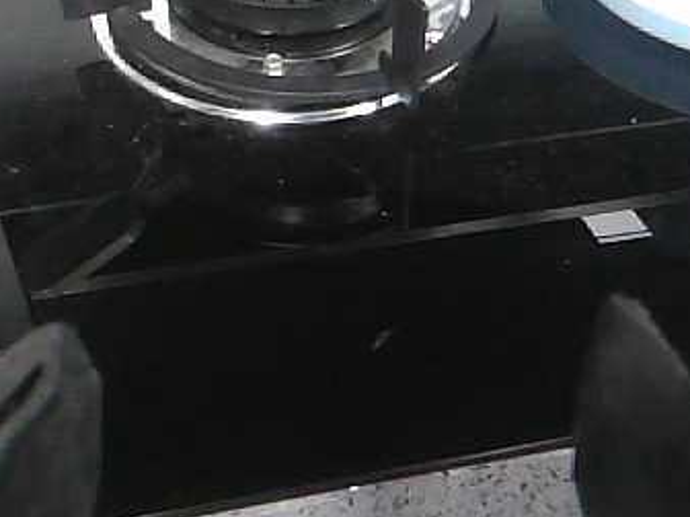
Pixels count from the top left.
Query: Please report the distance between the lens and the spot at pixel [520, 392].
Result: 32.3 centimeters
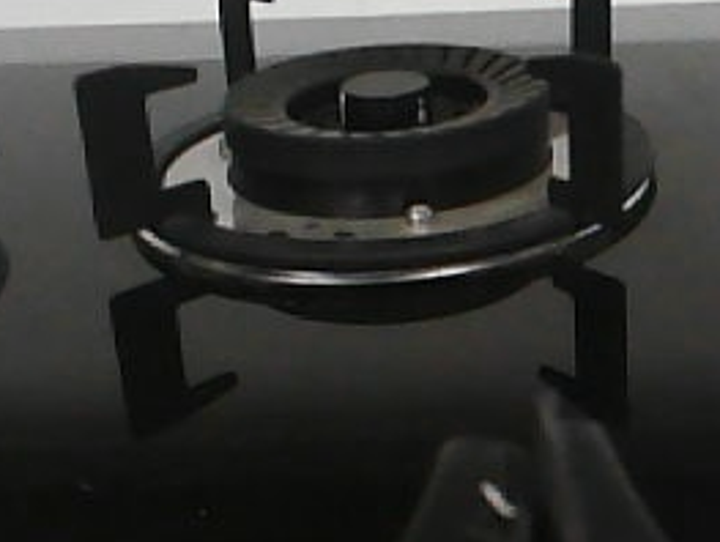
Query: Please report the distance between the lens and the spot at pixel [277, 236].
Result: 40.9 centimeters
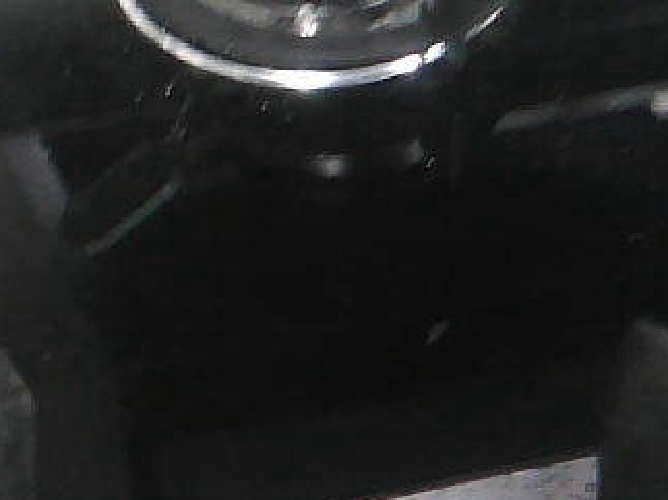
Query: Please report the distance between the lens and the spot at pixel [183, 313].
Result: 33.2 centimeters
